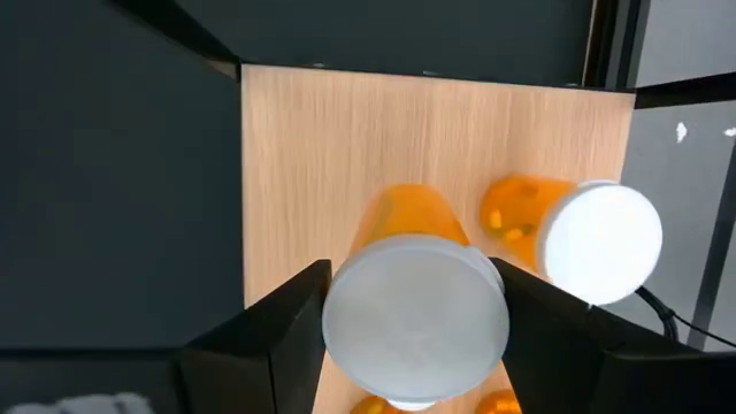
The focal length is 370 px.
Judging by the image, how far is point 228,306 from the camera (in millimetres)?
236

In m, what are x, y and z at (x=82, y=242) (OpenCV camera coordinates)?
(-0.171, 0.020, 0.220)

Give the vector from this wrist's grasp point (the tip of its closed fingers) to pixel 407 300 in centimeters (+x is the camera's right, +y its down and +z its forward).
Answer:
(-0.2, 0.2, -2.7)

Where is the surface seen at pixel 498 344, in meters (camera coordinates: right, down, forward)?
(0.029, 0.031, 0.083)

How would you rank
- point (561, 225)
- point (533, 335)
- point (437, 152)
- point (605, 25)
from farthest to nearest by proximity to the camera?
1. point (605, 25)
2. point (437, 152)
3. point (561, 225)
4. point (533, 335)

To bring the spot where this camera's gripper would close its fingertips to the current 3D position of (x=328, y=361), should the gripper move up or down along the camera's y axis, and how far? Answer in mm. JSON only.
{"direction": "down", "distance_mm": 65}

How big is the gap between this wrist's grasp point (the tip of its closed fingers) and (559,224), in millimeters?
63

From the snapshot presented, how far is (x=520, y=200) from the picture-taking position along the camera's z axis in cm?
17.8

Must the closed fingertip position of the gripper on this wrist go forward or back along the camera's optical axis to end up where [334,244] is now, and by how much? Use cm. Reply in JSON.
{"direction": "forward", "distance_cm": 8.1}

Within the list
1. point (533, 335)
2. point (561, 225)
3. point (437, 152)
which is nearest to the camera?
point (533, 335)

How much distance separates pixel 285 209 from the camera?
185 millimetres

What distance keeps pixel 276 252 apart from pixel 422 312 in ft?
0.398

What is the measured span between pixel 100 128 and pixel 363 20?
0.162m

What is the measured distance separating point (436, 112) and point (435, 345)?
12.8cm

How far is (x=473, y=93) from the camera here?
0.600 feet

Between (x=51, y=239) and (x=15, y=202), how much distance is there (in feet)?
0.089

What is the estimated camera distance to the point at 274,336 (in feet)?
0.204

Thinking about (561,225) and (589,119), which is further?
(589,119)

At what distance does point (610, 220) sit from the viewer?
13.2 cm

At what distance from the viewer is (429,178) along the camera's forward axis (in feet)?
0.619

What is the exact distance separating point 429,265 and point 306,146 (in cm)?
11.6

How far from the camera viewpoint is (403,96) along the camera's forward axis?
0.180 m

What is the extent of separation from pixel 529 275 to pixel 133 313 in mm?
238

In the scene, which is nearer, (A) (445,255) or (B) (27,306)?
(A) (445,255)

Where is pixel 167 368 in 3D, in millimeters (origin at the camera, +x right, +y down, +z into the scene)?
(-19, 15, 35)

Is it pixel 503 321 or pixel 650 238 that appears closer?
pixel 503 321

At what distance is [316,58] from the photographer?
8.44 inches
